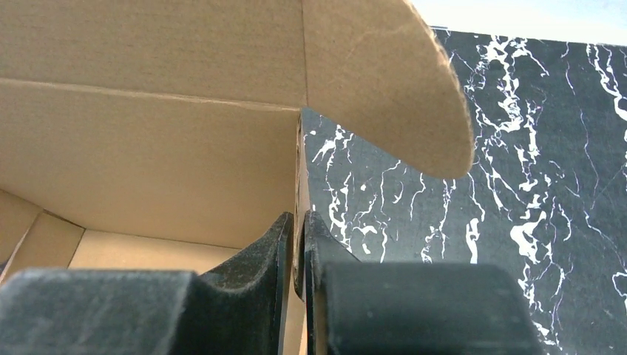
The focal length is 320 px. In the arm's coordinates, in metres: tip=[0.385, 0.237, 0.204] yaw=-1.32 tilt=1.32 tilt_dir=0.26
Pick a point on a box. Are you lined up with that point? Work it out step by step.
Box: at (157, 89)
Going straight down, the gripper lands at: (316, 279)
Error right in the picture ≈ -0.054 m
Error up in the picture ≈ 0.043 m
Picture right, in the arm's axes = (cos(yaw), sin(yaw)) = (cos(-1.32), sin(-1.32)) = (0.248, -0.969)
Picture up, in the arm's axes = (-sin(yaw), cos(yaw)) = (0.969, 0.248)
Move = error right * picture right + error up * picture up = -0.054 * (0.248, -0.969) + 0.043 * (0.969, 0.248) = (0.028, 0.063) m
Target = tip + move = (0.385, 0.237) + (0.028, 0.063) = (0.413, 0.300) m
Distance to move = sqrt(0.028^2 + 0.063^2) = 0.069 m
Lined up (within 0.02 m)? 0.069 >= 0.02, so no
